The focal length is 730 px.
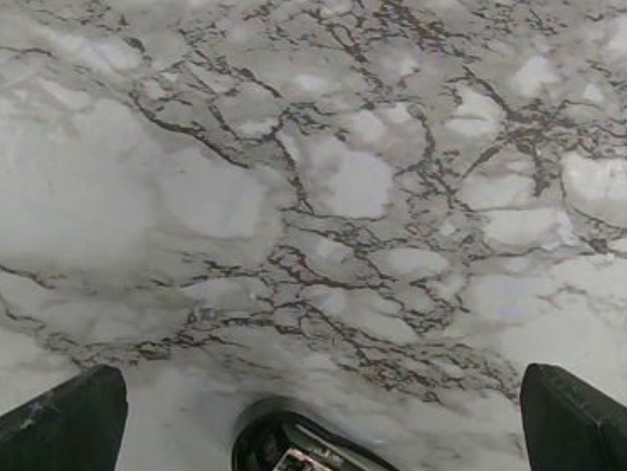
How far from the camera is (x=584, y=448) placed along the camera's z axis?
0.107 meters

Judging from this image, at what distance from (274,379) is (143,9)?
0.116 meters

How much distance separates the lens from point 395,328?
0.782 ft

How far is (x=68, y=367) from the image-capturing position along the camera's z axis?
21.8 centimetres

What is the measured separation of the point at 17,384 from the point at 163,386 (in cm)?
4.2

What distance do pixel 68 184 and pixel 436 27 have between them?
120mm

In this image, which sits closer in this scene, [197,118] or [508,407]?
[197,118]

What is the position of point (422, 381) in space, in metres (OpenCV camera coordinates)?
(0.037, 0.049, 0.242)

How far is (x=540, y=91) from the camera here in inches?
9.42

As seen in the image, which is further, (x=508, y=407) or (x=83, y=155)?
(x=508, y=407)

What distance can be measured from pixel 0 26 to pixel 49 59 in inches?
0.57

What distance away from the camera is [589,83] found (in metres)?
0.243

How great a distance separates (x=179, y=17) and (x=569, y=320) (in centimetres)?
16.2

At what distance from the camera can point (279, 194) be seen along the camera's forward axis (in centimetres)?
22.6

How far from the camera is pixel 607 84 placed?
0.801ft

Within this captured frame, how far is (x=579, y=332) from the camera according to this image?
0.253 m

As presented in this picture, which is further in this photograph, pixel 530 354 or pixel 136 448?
pixel 530 354

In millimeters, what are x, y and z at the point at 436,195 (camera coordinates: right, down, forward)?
(40, -13, 236)

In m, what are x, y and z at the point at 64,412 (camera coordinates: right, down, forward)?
(-0.040, 0.028, 0.117)

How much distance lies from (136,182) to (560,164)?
13.8 centimetres

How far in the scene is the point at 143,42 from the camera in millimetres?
213
